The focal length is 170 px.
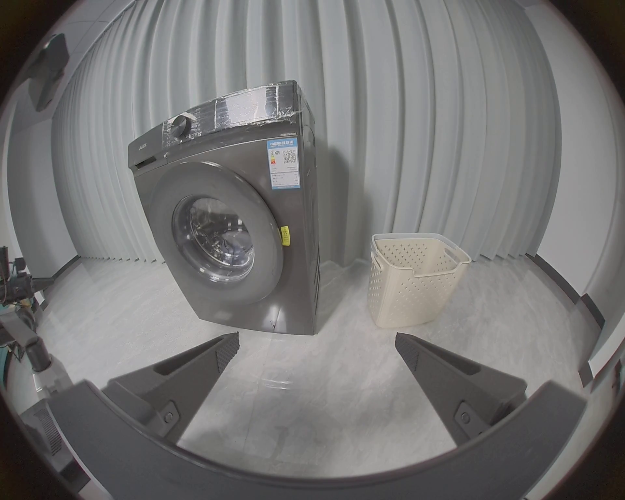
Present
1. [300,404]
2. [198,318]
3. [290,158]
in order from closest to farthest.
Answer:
1. [290,158]
2. [300,404]
3. [198,318]

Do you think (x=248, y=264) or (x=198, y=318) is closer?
(x=248, y=264)

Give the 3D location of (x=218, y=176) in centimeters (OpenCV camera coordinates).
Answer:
(-23.6, -18.2, 36.6)

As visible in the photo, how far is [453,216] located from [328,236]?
841mm

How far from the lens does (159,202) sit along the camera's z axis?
0.409 meters

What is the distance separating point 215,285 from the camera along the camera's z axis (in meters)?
0.562

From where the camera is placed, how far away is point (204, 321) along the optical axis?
739mm

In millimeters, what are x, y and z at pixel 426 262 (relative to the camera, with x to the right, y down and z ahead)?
(579, 68, 767)

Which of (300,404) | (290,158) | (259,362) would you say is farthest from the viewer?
(259,362)

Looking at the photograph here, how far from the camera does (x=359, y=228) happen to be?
3.334ft

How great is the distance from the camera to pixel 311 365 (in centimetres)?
56.6

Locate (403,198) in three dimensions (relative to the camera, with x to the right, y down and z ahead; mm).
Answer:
(518, -294, 884)

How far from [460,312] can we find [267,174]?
106.3 centimetres

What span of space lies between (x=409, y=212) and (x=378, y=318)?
25.19 inches

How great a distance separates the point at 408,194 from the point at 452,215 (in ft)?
1.248

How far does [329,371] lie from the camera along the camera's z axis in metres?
0.541

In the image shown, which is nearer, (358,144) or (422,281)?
(422,281)

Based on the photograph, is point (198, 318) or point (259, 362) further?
point (198, 318)

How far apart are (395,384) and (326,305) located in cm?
47.6

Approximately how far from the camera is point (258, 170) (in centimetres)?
35.3

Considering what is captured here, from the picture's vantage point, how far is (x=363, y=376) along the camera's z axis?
510 mm

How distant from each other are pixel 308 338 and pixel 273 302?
0.824ft

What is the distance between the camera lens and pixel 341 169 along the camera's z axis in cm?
81.0
